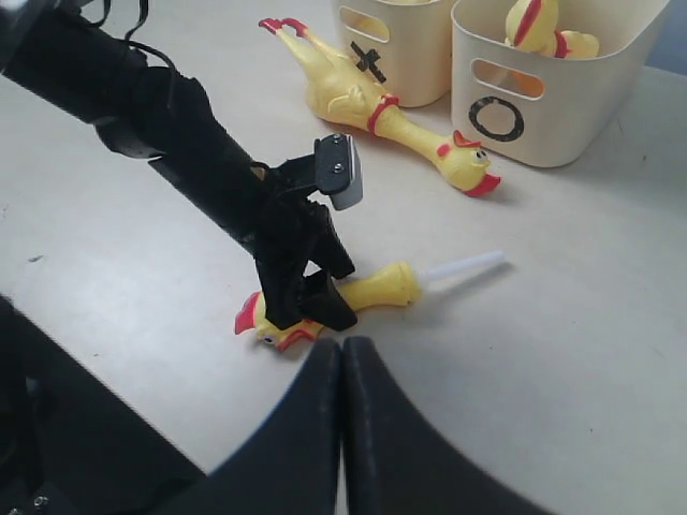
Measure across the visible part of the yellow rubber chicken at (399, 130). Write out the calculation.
Real size ≈ 27.0 cm
Edge pixels: (298, 62), (489, 190)
Apparent size = √((489 − 298)² + (190 − 62)²) = 230 px
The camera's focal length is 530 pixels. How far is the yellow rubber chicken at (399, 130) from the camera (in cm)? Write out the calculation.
Distance from the camera = focal length × real size ÷ apparent size = 530 × 27.0 ÷ 230 = 62.2 cm
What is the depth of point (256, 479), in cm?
6.6
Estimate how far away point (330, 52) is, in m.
0.663
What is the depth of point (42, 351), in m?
0.531
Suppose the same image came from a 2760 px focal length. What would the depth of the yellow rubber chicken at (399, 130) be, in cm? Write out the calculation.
Distance from the camera = focal length × real size ÷ apparent size = 2760 × 27.0 ÷ 230 = 324.0 cm
